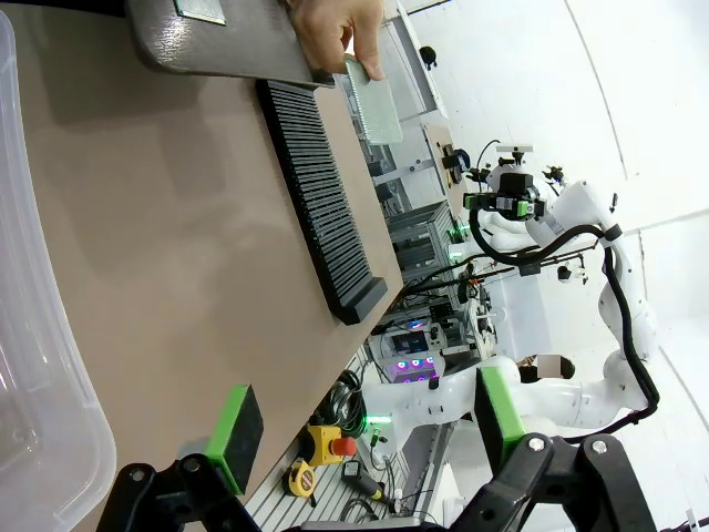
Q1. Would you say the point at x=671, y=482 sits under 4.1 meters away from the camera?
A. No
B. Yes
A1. B. Yes

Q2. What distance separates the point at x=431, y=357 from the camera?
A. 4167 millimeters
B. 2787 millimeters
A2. B. 2787 millimeters

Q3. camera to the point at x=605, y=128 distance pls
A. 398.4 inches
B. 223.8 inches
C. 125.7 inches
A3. C. 125.7 inches

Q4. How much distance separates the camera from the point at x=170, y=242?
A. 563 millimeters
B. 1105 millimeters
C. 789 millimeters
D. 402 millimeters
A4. D. 402 millimeters

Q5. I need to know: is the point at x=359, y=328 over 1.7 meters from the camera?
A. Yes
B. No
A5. B. No

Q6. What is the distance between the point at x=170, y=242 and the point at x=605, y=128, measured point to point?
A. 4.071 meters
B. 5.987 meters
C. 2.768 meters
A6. A. 4.071 meters

